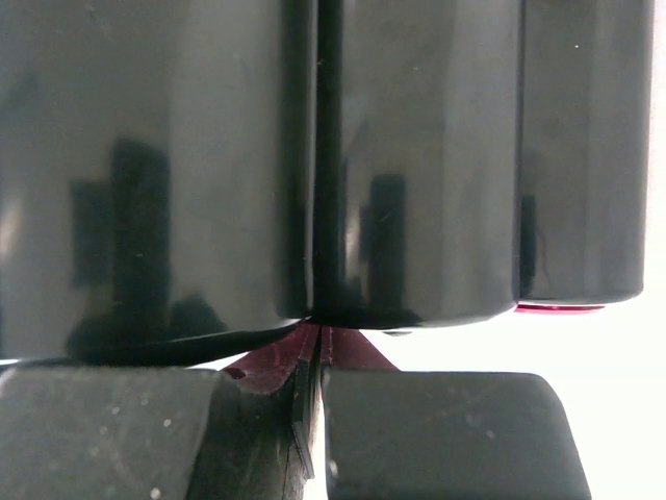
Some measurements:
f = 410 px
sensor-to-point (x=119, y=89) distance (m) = 0.06
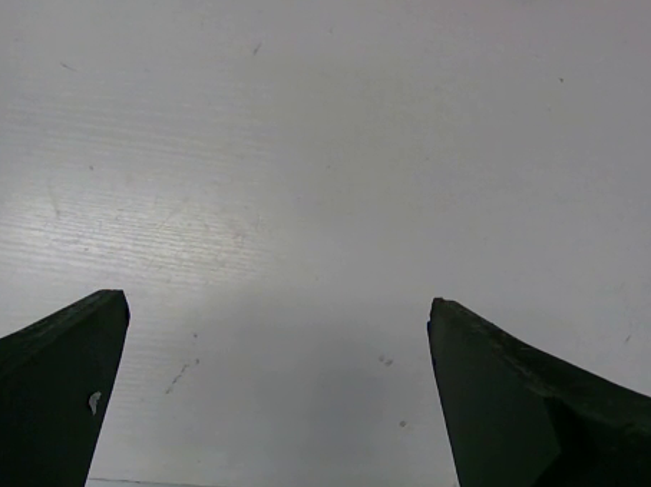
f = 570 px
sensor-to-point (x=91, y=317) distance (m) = 0.12
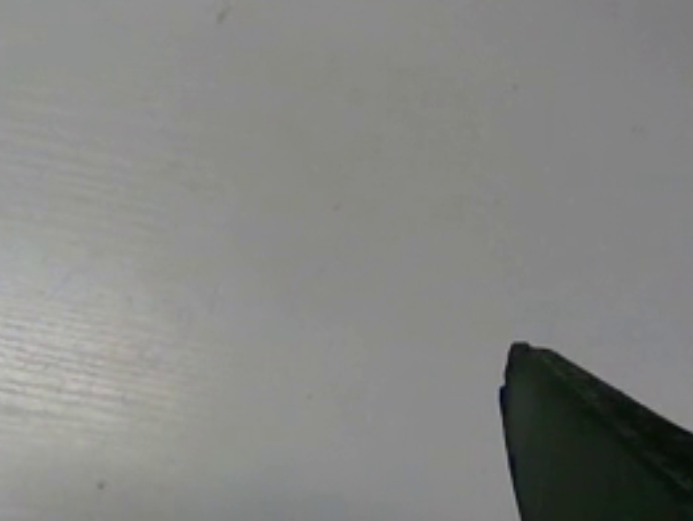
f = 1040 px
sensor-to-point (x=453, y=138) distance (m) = 0.41
